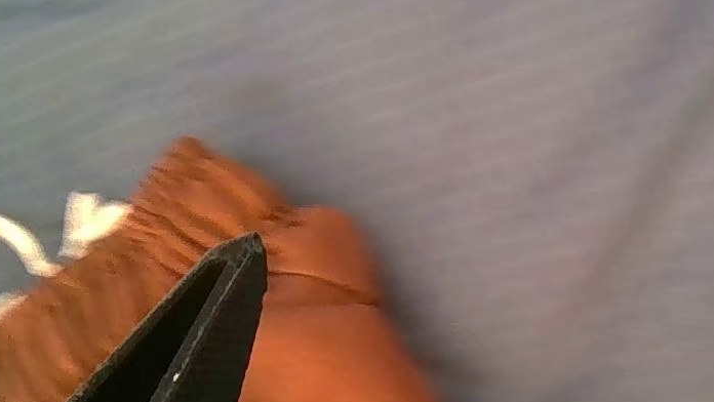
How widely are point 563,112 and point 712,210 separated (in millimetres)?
48

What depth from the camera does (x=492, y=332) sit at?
183 millimetres

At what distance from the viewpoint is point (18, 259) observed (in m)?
0.252

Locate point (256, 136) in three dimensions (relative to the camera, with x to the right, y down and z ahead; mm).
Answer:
(-29, -19, 211)

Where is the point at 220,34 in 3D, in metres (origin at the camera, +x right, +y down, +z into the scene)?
(-0.040, -0.050, 0.216)

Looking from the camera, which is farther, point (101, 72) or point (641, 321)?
point (101, 72)

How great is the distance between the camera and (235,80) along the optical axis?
0.214m

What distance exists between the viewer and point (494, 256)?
7.28 inches

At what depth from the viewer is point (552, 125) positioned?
178 millimetres

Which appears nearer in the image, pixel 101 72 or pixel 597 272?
pixel 597 272

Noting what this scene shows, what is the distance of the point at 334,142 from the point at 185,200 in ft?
0.166

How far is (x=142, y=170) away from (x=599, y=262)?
0.146m

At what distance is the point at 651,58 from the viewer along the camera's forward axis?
0.549 feet

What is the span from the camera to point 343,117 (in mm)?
201

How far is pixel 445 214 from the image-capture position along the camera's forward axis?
0.190 metres

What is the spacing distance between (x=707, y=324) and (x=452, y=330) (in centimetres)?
7.0

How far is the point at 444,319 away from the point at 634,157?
70 mm

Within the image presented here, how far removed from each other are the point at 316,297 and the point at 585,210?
8.2 centimetres

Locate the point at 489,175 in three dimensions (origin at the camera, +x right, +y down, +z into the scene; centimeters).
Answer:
(3.8, -0.7, 18.5)

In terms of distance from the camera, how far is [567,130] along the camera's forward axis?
0.177 metres
